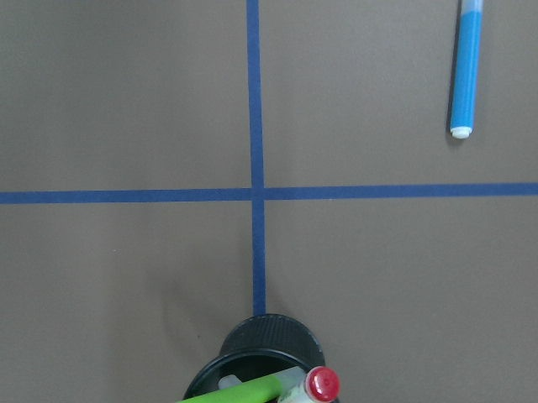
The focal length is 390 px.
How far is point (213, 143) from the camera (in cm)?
31.6
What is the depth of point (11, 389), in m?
0.318
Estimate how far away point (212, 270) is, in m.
0.311
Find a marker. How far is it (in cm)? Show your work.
Location: (462, 121)
Edge pixels: (456, 68), (476, 70)
Size in pixels = √((476 - 456)² + (70 - 68)²) = 20 px
Actual size ≈ 1.5 cm
Distance = focal length × actual size / size in pixels = 390 × 1.5 / 20 = 29.2 cm
